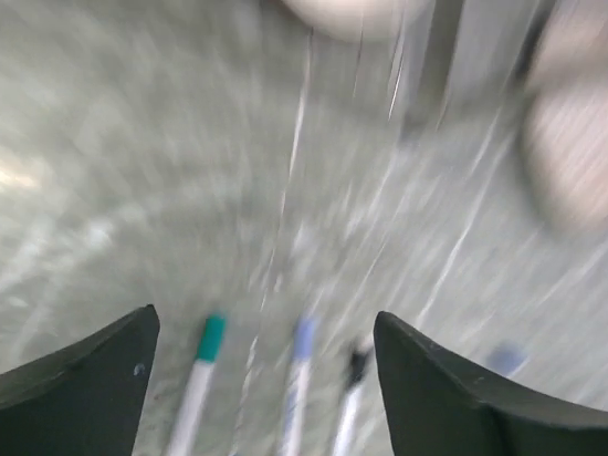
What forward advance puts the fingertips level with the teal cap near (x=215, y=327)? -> 7 centimetres
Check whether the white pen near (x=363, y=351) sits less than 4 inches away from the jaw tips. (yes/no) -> no
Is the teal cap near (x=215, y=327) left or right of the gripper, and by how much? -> left 4 centimetres
